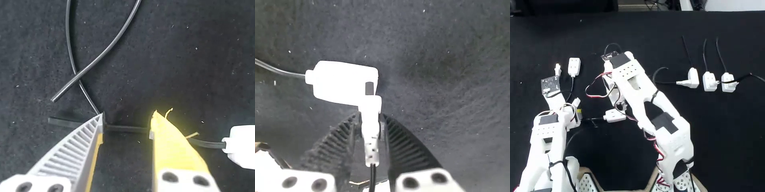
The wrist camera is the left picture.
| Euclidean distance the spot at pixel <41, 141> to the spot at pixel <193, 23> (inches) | 5.8 |
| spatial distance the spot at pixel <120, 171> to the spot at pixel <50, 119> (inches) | 2.7 |
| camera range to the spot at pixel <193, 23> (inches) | 5.6 |
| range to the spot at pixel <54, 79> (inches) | 5.4 |
